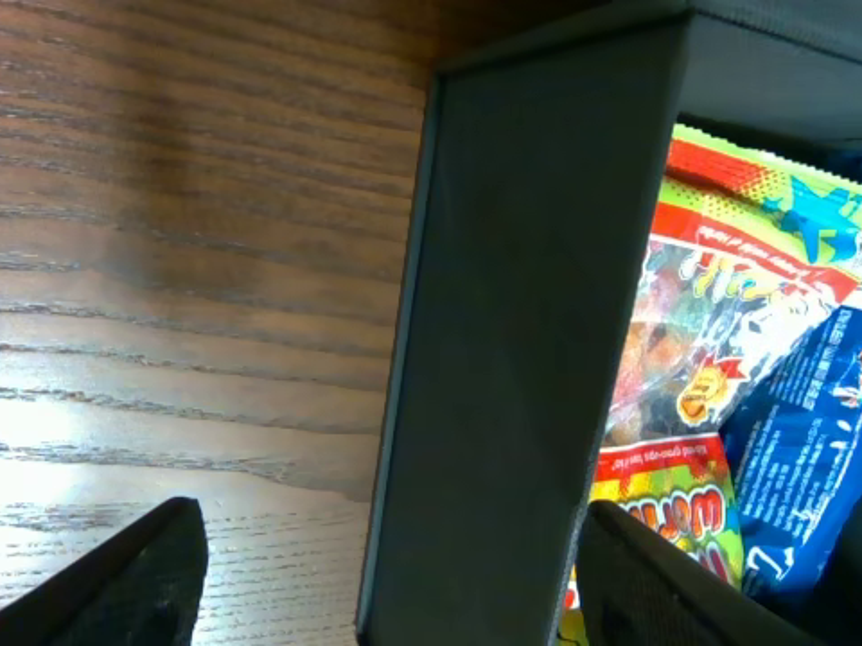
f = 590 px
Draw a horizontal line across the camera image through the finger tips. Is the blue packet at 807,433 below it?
No.

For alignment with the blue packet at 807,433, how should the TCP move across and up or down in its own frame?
Move 14.4 centimeters right and 4.9 centimeters down.

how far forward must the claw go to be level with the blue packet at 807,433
The blue packet at 807,433: 9.1 centimeters.

